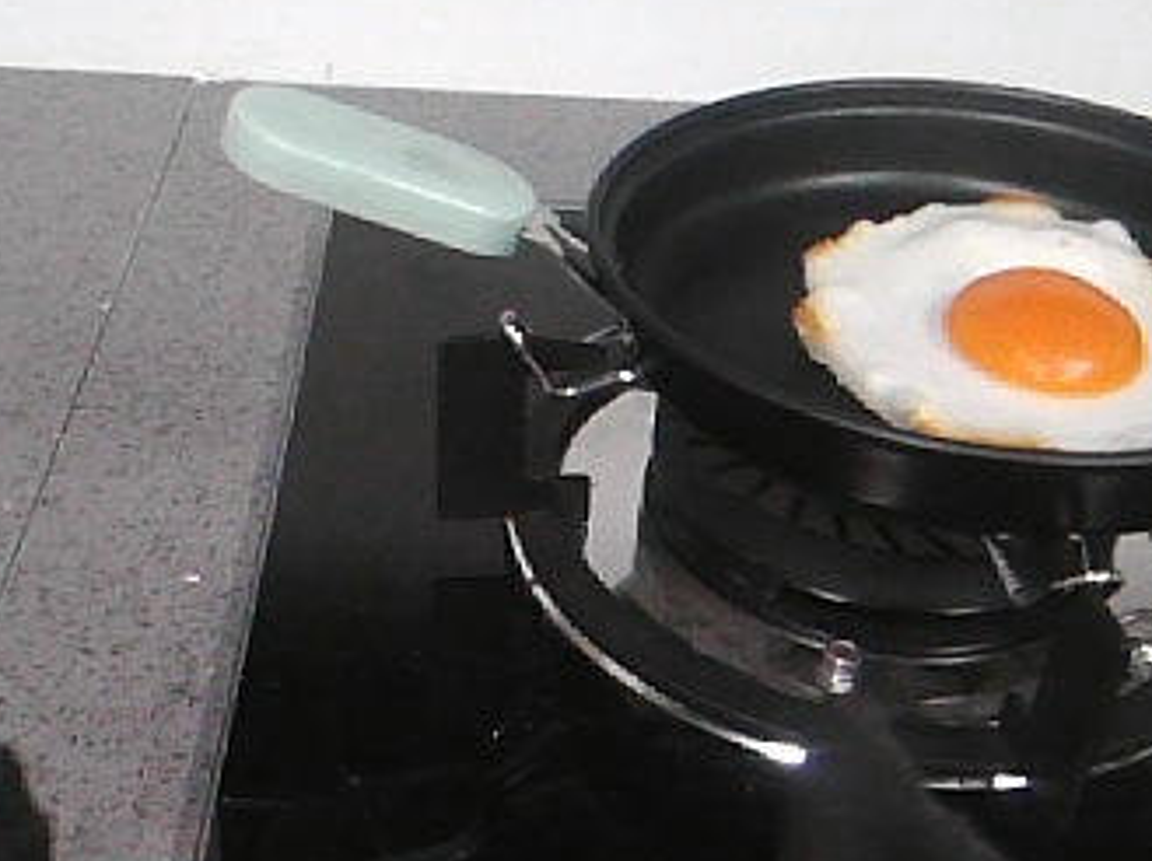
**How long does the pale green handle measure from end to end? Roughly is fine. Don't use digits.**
Seven centimetres

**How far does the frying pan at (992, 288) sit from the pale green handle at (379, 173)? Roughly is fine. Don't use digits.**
Thirteen centimetres

